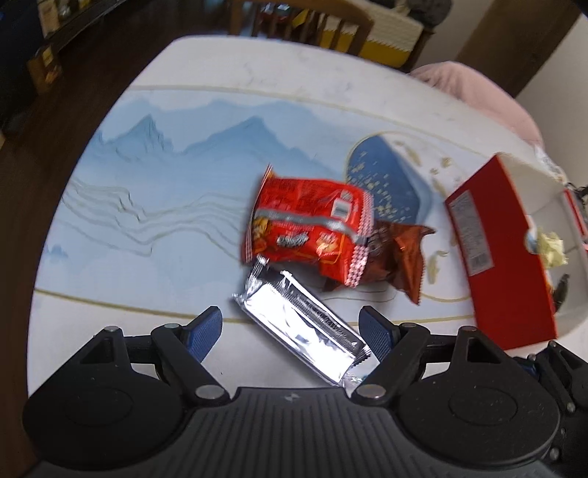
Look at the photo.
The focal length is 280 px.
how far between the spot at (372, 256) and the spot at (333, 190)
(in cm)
6.7 cm

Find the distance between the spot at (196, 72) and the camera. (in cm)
32.7 cm

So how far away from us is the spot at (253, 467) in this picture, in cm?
3.8 cm

